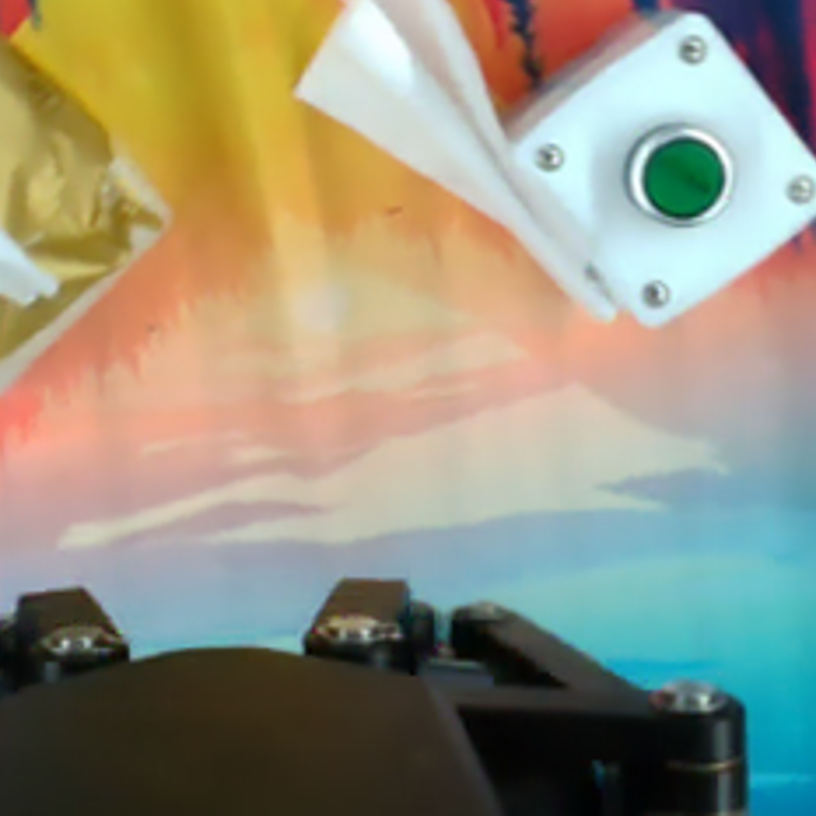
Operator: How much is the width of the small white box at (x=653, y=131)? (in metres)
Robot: To fit around the small white box at (x=653, y=131), the fingers should spread 0.073 m.
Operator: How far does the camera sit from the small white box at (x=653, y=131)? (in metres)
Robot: The small white box at (x=653, y=131) appears at a camera distance of 0.467 m.
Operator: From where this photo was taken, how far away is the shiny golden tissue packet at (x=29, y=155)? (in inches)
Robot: Seen from the camera, the shiny golden tissue packet at (x=29, y=155) lies at a depth of 19.5 in.
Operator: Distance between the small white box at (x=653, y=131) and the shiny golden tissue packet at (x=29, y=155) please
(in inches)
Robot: As the crow flies, the small white box at (x=653, y=131) to the shiny golden tissue packet at (x=29, y=155) is 7.5 in.
